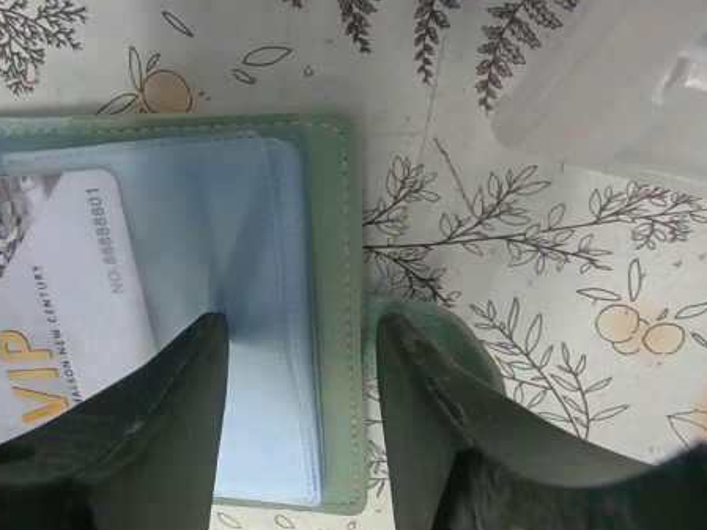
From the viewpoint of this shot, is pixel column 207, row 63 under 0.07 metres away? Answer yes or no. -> no
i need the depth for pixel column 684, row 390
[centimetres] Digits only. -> 15.5
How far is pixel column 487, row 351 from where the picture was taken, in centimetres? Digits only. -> 15.4
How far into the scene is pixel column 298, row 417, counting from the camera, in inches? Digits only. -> 6.4
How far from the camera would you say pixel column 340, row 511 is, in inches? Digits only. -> 7.1
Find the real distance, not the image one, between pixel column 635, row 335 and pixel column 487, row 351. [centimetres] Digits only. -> 3.1
